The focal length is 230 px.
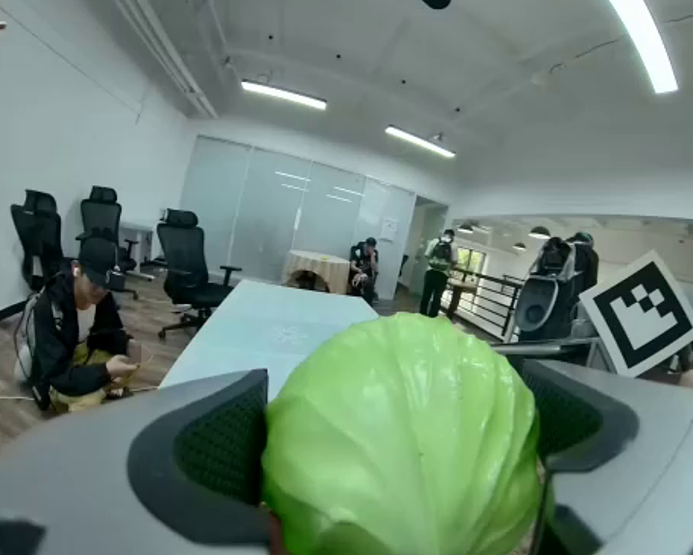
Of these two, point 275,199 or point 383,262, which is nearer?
point 275,199

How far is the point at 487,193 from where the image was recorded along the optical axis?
360.0 cm

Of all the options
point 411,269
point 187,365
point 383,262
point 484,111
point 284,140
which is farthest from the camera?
point 411,269

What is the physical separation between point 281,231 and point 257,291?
2858 mm

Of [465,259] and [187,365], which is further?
[465,259]

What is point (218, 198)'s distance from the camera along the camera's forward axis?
11.597ft

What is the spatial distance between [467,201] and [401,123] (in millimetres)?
2024

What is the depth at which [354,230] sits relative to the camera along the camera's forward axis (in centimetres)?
419.2

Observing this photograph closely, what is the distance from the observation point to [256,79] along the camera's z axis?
3.00 metres

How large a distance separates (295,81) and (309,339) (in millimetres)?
4028

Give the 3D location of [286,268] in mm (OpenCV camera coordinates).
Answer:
(-864, -126, 3340)

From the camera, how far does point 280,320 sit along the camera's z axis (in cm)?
95.9

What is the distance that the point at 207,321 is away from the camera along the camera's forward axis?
78.2 centimetres

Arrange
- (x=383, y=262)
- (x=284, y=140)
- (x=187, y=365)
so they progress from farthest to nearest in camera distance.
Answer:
(x=383, y=262), (x=284, y=140), (x=187, y=365)

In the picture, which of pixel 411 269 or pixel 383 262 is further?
pixel 411 269

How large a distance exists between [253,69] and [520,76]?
12.576 feet

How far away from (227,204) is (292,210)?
3.554 feet

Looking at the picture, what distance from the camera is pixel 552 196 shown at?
2344 millimetres

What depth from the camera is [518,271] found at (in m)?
3.57

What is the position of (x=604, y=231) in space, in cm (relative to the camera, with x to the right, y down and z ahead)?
(415.7, -70.5, 229.9)

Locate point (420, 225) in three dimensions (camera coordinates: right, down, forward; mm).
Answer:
(1764, -1259, 5283)

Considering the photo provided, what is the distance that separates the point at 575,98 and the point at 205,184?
18.075 ft

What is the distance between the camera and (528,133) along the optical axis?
2.60 m
